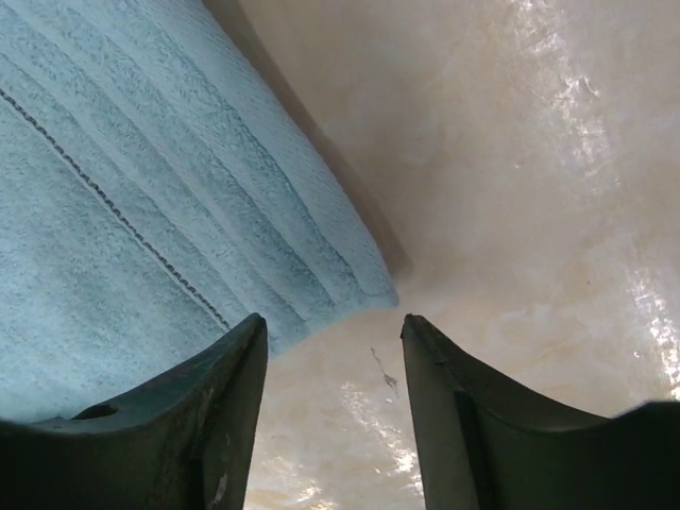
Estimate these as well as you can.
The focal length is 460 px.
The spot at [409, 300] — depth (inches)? 6.4 in
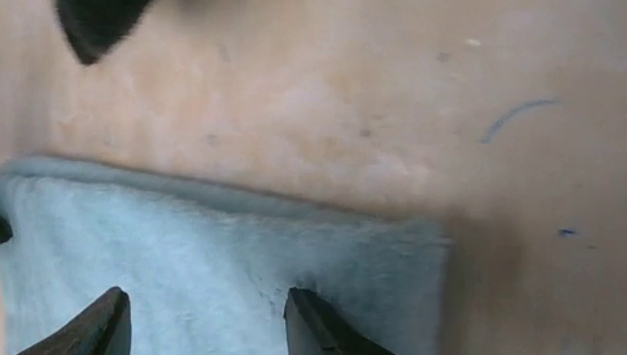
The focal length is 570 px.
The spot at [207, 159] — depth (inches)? 8.2 in
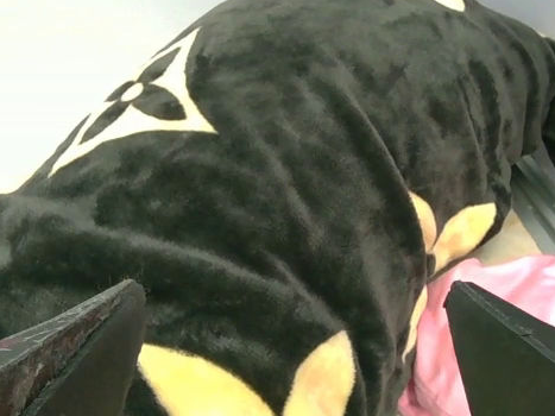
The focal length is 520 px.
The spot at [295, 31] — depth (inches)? 14.1 in
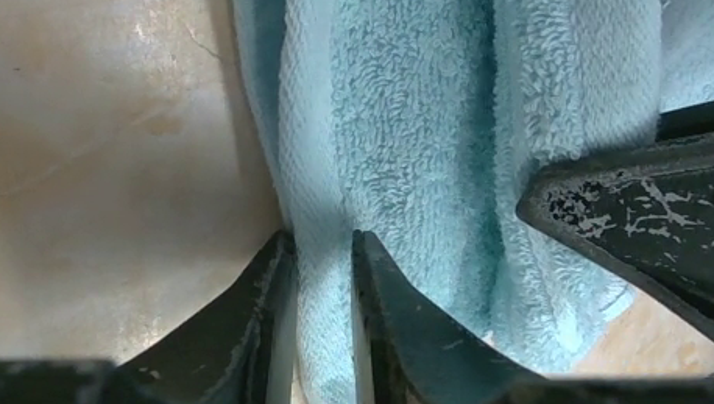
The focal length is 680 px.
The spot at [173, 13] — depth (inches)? 4.4 in
